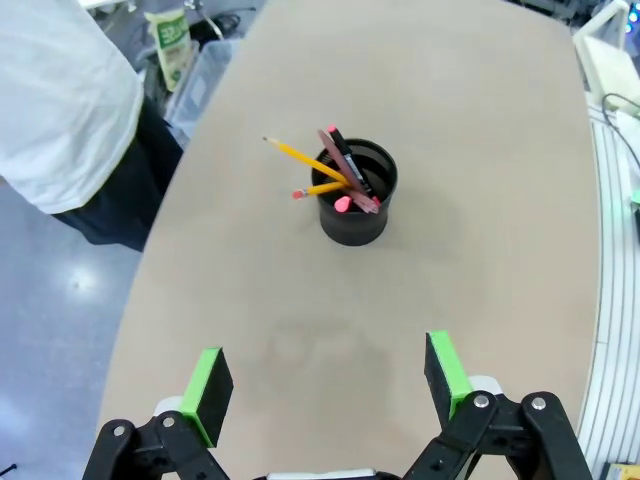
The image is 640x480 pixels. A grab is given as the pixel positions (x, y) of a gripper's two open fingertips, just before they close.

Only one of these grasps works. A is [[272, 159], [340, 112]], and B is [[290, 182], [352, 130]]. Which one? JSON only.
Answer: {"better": "B", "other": "off_balance"}

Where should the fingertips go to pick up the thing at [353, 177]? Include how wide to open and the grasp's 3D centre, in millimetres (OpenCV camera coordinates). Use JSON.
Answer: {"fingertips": [[291, 185], [346, 130]], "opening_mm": 82, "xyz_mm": [-1, -87, 350]}

